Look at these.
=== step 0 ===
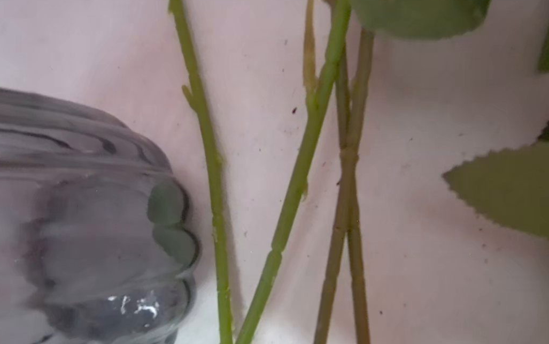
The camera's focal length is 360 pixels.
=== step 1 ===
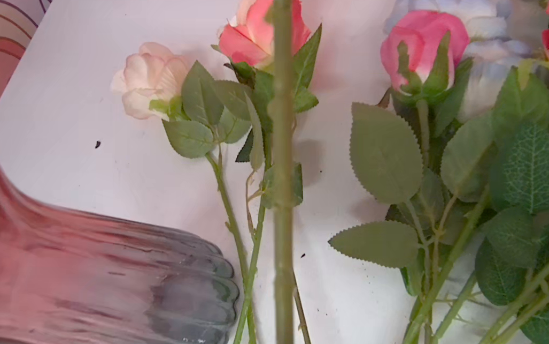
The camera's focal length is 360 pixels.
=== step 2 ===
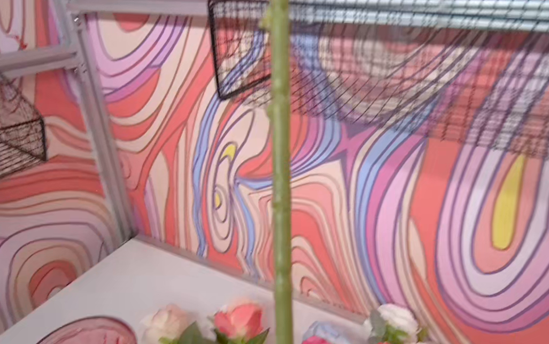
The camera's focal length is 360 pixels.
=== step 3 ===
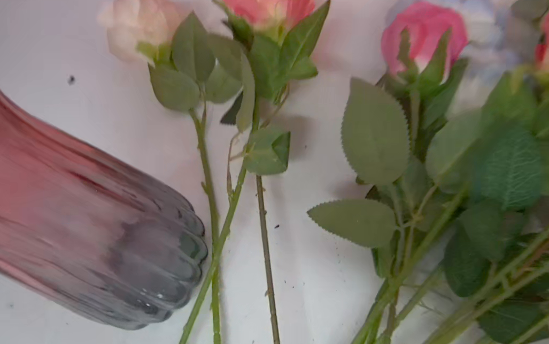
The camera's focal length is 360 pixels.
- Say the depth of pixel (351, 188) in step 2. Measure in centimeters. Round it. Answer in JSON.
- {"answer_cm": 57}
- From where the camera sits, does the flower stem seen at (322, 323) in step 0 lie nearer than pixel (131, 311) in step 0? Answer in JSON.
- {"answer": false}
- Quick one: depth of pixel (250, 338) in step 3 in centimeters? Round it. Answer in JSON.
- {"answer_cm": 25}
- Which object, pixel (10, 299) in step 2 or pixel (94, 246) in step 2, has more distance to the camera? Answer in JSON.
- {"answer": "pixel (94, 246) in step 2"}
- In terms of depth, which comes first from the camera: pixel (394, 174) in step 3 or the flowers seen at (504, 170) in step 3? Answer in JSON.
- {"answer": "flowers seen at (504, 170) in step 3"}
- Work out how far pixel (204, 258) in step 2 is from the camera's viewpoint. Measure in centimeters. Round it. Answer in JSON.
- {"answer_cm": 78}
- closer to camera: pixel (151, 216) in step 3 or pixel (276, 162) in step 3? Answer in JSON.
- {"answer": "pixel (151, 216) in step 3"}
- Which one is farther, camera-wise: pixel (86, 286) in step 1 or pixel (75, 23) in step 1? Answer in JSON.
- {"answer": "pixel (75, 23) in step 1"}
